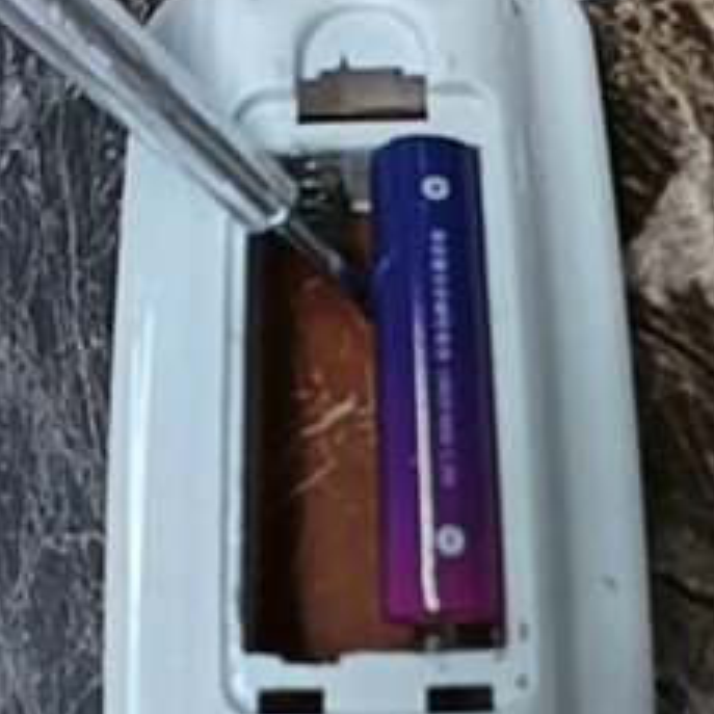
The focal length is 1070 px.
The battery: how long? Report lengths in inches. 1.7 inches, roughly.
